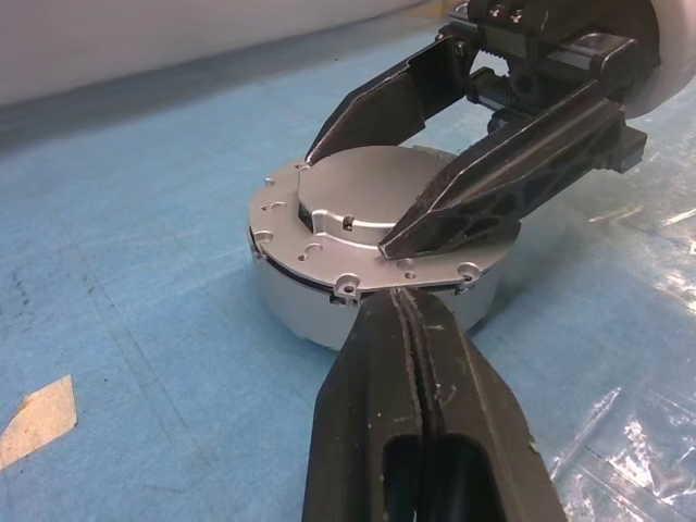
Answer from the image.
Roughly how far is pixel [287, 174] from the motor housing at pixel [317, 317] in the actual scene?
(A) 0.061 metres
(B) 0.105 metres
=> (A) 0.061 metres
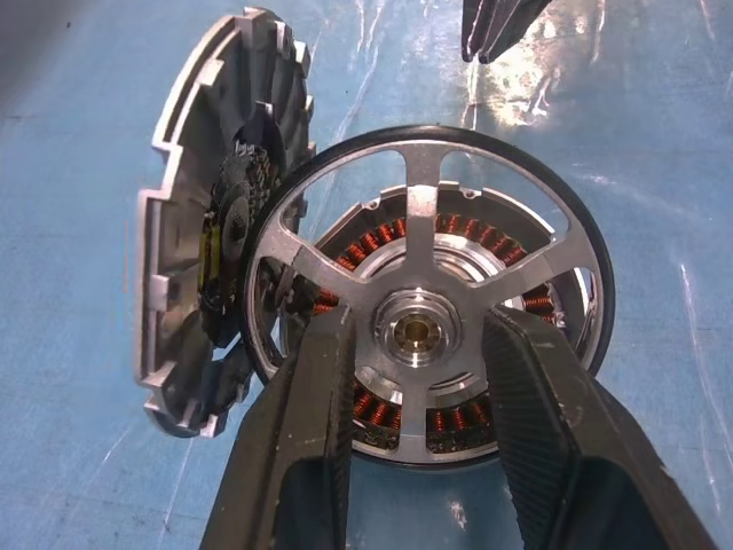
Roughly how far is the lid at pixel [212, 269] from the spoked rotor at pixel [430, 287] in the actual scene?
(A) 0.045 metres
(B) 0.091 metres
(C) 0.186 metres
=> (A) 0.045 metres
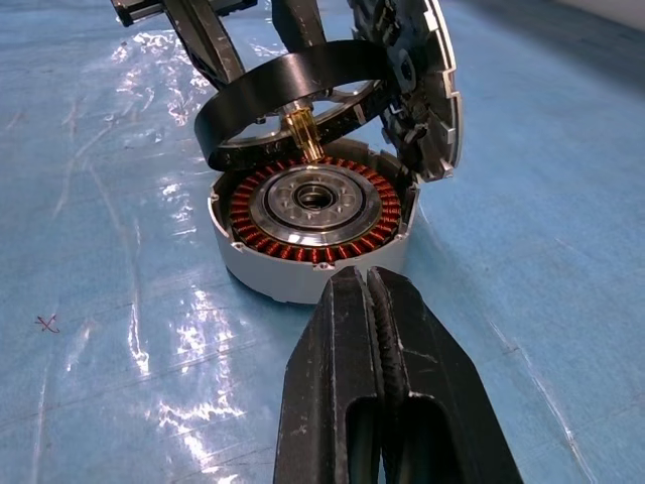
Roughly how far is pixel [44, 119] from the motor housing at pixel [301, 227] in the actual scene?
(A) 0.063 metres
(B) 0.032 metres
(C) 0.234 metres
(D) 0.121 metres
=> (C) 0.234 metres
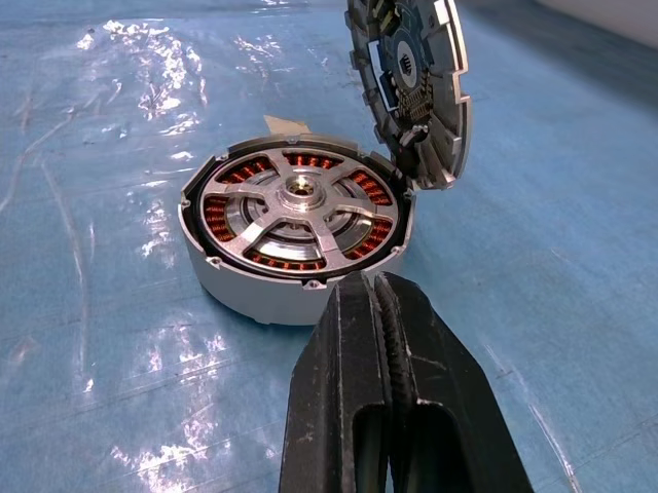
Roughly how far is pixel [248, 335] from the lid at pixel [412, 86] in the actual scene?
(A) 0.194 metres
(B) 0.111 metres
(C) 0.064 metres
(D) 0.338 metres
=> (B) 0.111 metres
